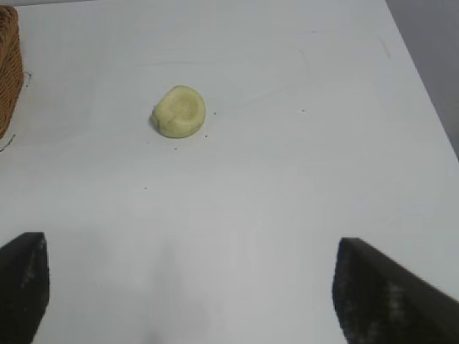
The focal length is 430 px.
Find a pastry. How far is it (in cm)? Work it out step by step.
Location: (179, 111)
Endpoints: (160, 134), (200, 94)
Apparent span = √((200 - 160)² + (134 - 94)²) = 57 px
Real span ≈ 6.3 cm
Distance = focal length × real span / apparent span = 430 × 6.3 / 57 = 47.5 cm
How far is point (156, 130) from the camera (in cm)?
49.8
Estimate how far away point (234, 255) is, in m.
0.38
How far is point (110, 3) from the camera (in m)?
0.71
